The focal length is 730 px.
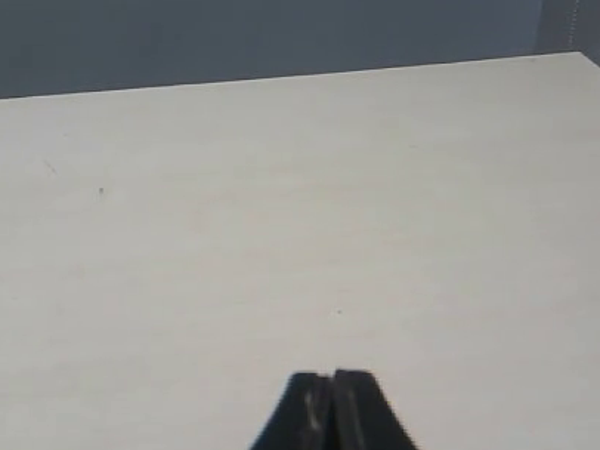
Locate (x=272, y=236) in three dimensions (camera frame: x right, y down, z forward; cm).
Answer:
(-1.7, 0.7, 46.3)

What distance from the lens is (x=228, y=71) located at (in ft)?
3.18

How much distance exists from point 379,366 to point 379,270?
0.258ft

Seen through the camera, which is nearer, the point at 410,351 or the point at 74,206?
the point at 410,351

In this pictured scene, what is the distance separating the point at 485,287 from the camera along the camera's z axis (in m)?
0.41

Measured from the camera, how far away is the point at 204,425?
340mm

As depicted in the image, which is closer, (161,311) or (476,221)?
(161,311)

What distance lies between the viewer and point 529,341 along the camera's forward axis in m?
0.38

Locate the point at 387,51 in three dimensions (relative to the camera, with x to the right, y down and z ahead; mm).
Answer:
(119, -236, 984)

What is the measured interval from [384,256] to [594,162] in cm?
19.7

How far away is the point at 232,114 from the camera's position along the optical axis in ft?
1.99

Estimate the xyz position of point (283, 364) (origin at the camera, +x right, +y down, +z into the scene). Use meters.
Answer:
(-0.009, 0.071, 0.370)

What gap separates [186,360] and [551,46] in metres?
0.83

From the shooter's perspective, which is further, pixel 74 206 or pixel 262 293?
pixel 74 206

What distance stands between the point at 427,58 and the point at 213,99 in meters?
0.46

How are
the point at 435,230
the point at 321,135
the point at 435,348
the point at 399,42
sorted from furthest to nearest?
the point at 399,42 → the point at 321,135 → the point at 435,230 → the point at 435,348

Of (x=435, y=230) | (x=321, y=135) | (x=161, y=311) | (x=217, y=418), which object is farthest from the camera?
(x=321, y=135)

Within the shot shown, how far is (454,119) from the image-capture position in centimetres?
58.9

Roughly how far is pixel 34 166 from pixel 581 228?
0.39 m

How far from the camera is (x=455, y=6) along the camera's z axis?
0.96 metres

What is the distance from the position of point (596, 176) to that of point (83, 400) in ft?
1.21

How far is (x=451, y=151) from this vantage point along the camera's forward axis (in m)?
0.54

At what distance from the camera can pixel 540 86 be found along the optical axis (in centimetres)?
63.4
